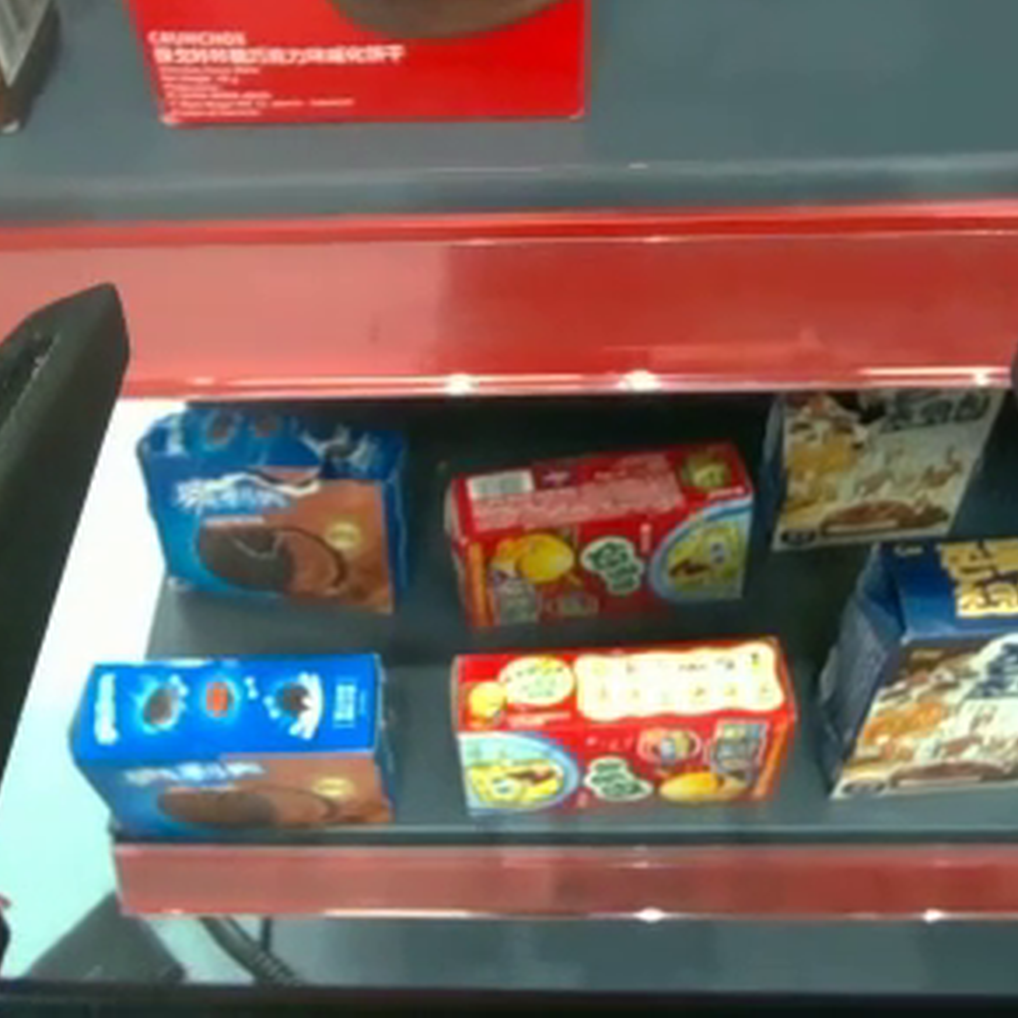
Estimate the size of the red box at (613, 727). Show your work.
Physical size ≈ 14.4 cm
Edges: (461, 737), (793, 717)
Size in pixels = √((793 - 461)² + (737 - 717)²) = 333 px
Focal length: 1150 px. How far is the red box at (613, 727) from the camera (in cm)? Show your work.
Depth = focal length · physical size / size in pixels = 1150 · 14.4 / 333 = 49.7 cm
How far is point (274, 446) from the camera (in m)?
0.584
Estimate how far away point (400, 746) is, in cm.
56.6
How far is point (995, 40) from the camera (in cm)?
26.5
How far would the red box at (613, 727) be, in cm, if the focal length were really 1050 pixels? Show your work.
Depth = focal length · physical size / size in pixels = 1050 · 14.4 / 333 = 45.4 cm
